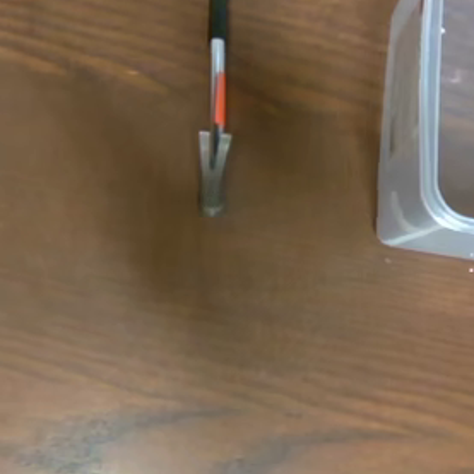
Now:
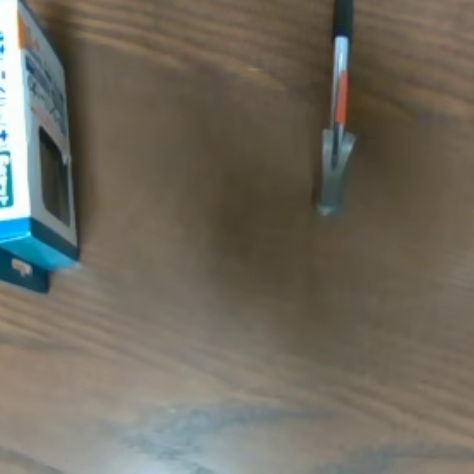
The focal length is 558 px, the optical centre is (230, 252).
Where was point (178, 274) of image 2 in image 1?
[67, 284]
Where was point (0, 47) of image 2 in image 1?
out of view
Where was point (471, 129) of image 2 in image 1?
[346, 125]
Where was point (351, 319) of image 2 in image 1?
[243, 315]
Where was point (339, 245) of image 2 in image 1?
[228, 244]
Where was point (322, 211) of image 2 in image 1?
[208, 211]
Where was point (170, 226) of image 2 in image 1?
[55, 235]
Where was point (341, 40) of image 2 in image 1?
[217, 42]
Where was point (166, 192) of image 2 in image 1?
[50, 201]
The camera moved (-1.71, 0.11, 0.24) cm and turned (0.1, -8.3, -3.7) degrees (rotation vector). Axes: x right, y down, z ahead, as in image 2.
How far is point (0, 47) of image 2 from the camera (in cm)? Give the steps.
Same point in image 1: out of view, so can't triangulate
Estimated depth ≈ 27.0 cm
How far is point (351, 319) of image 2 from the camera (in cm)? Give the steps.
Same point in image 1: (243, 315)
Lens distortion: small
Without the rotation = (243, 315) rotated by (-0.1, 8.3, 3.7) degrees = (320, 320)
Disparity in x = 320 − 351 = -31 px
Pixels from centre = 320 − 230 = 90 px
Depth = (focal length × move right − pixels from centre × move ahead) / disparity = (558 × (-1.71) − 90 × 0.24) / (-31) = (-954.18 − 21.6) / (-31) = -975.78 / (-31) = 31.5 cm
